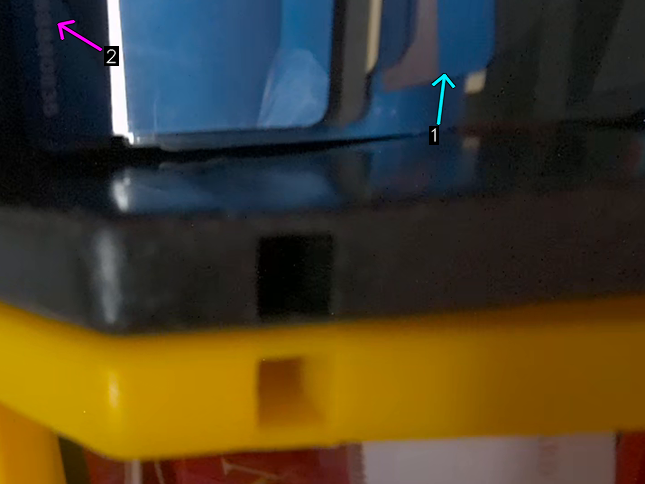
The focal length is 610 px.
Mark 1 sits 5 in from the camera.
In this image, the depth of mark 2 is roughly 4 in.
